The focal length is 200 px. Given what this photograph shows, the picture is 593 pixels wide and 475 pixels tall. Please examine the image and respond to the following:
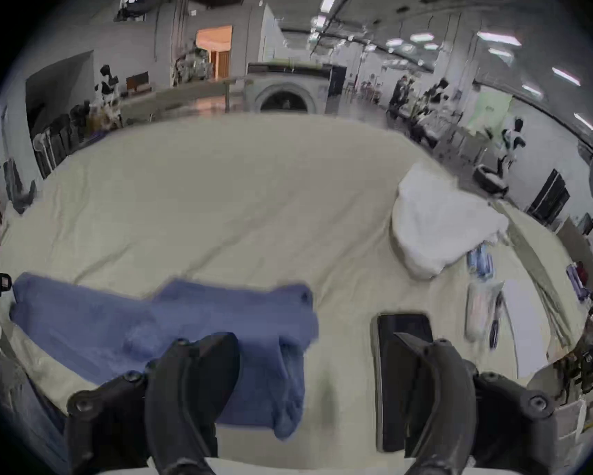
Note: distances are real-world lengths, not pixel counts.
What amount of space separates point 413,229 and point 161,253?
1.291 ft

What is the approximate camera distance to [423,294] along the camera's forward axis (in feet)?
0.75

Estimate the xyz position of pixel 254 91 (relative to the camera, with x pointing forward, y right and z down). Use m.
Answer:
(1.136, -0.311, -1.035)

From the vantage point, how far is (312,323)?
7.45 inches

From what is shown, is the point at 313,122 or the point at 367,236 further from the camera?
the point at 313,122

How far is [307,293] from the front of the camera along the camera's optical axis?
216 mm

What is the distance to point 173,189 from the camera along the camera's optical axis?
34.2cm

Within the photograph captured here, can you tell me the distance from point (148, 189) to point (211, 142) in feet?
0.81

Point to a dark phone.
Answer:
(399, 375)

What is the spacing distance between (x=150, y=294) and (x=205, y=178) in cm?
25.6

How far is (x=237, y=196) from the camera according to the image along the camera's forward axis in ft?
1.11

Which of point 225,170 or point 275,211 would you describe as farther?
point 225,170

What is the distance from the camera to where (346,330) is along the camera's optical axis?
0.20 m

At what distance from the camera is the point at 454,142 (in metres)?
3.87

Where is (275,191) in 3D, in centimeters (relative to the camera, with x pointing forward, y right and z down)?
(35.0, -3.8, -8.3)

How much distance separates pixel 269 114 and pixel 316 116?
21.7 centimetres

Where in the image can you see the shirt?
(194,315)

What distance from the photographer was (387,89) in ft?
16.99

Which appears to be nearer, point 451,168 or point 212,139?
point 212,139
